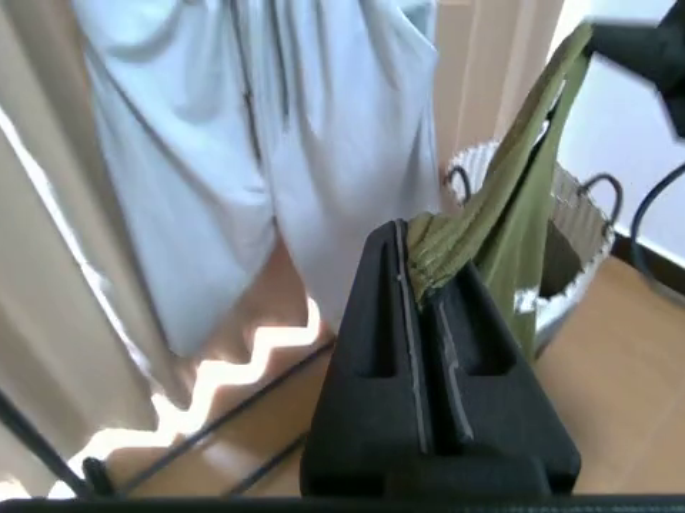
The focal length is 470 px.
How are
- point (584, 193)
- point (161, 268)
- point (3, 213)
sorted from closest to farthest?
1. point (3, 213)
2. point (161, 268)
3. point (584, 193)

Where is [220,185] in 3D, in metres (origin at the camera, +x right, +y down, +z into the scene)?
(-0.191, -0.111, 0.748)

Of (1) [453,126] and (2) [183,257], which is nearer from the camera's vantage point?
(2) [183,257]

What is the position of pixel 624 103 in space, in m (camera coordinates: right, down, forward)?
(0.831, -0.453, 1.303)

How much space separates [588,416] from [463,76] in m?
0.87

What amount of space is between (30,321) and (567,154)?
1.52 meters

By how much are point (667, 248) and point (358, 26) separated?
1.28m

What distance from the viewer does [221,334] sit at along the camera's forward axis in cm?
106.9

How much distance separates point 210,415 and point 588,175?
1.35 m

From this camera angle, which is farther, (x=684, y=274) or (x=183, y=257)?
(x=684, y=274)

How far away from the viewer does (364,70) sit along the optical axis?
59.7 centimetres

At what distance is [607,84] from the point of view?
1322 millimetres

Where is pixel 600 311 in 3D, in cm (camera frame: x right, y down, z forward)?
(76.9, 16.4, 132.8)

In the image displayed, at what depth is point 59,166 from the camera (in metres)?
0.69

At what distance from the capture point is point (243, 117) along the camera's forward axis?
0.69 m

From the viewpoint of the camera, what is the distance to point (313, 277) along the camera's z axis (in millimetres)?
858

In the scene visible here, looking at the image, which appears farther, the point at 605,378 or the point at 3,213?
the point at 605,378

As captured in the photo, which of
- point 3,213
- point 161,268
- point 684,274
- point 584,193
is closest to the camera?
point 3,213

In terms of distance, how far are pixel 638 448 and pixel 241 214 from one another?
1.03m

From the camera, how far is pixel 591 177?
146.7cm

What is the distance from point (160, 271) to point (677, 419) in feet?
4.04

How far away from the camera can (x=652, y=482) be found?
0.97 meters

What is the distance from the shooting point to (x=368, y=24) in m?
0.56
